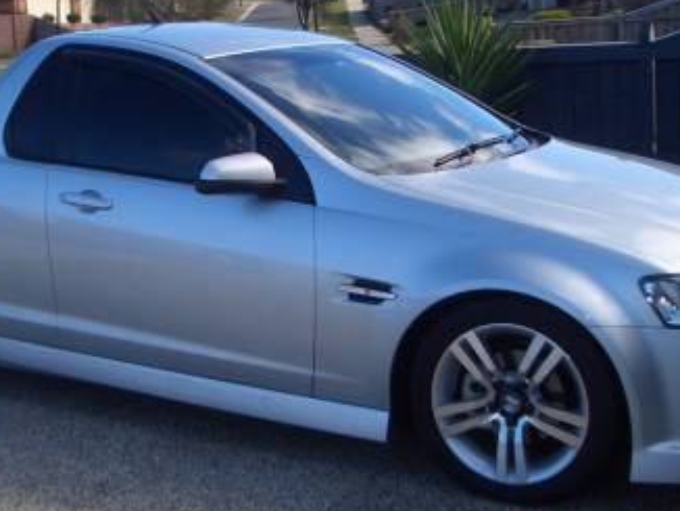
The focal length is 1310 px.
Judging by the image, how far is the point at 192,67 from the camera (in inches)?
202

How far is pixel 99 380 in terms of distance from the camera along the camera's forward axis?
207 inches

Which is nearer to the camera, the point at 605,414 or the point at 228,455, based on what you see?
the point at 605,414

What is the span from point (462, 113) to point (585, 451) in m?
1.97

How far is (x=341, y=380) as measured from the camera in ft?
15.2

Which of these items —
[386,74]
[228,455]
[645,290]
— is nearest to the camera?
[645,290]

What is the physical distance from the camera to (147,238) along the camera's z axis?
498 cm

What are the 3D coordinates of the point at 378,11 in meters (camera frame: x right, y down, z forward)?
(1.56, -9.89, 52.91)

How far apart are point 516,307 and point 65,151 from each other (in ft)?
6.85

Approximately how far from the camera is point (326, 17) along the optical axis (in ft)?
176

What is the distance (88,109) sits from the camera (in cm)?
537

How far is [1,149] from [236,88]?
3.86 ft

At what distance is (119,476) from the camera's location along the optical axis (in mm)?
4787

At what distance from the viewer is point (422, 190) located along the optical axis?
466 cm

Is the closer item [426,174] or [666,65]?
[426,174]

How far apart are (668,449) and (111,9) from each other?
58.6 m

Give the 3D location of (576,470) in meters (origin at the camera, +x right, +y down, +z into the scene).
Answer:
(0.76, 0.69, 4.29)

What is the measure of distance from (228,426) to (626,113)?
4527mm

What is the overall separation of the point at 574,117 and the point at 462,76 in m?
0.83

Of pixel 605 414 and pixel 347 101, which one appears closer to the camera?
pixel 605 414

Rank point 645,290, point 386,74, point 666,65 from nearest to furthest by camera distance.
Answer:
point 645,290, point 386,74, point 666,65

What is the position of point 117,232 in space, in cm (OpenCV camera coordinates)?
(-86, -9, 505)

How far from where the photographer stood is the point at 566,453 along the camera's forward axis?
4335mm
